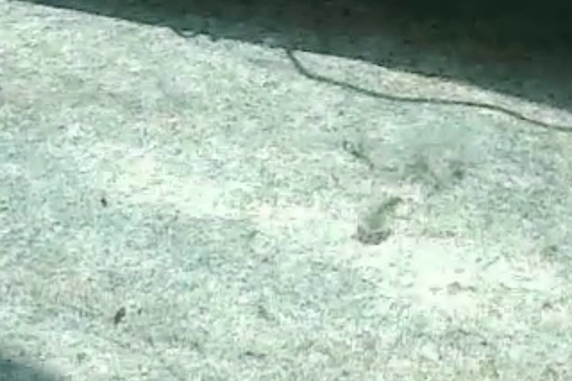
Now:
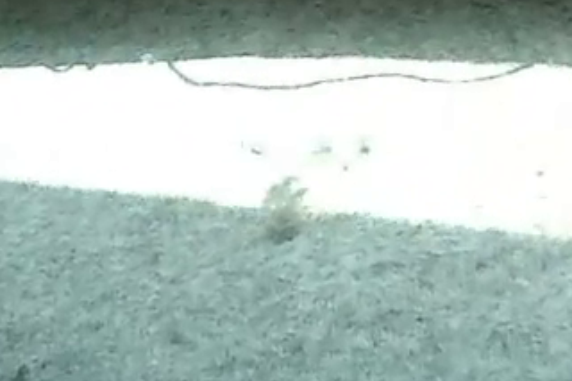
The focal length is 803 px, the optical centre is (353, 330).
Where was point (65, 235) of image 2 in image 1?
[172, 195]
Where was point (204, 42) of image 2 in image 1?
[324, 37]
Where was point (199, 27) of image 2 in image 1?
[321, 21]
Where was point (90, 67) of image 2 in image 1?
[213, 38]
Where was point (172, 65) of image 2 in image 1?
[291, 53]
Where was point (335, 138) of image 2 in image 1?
[432, 157]
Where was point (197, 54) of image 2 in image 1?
[315, 48]
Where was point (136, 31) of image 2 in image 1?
[261, 12]
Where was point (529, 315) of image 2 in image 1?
out of view
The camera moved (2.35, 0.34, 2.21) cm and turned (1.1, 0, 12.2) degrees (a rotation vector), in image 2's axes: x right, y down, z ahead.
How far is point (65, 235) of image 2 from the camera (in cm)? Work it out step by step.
In image 1: (172, 195)
Lens distortion: small
With the camera's turn undone = (172, 195) rotated by (-1.1, 0, -12.2) degrees = (150, 252)
Shift in x = 150 − 65 = 85 px
Pixels from centre = 150 − 353 = -203 px
Depth = (focal length × move right − pixels from centre × move ahead) / shift = (803 × 2.35 − (-203) × 2.21) / 85 = (1887.05 − (-448.63)) / 85 = 2335.68 / 85 = 27.5 cm
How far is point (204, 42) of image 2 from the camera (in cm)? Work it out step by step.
In image 1: (324, 37)
Lens distortion: small
With the camera's turn undone = (324, 37) rotated by (-1.1, 0, -12.2) degrees = (265, 67)
Shift in x = 265 − 204 = 61 px
Pixels from centre = 265 − 353 = -88 px
Depth = (focal length × move right − pixels from centre × move ahead) / shift = (803 × 2.35 − (-88) × 2.21) / 61 = (1887.05 − (-194.48)) / 61 = 2081.53 / 61 = 34.1 cm
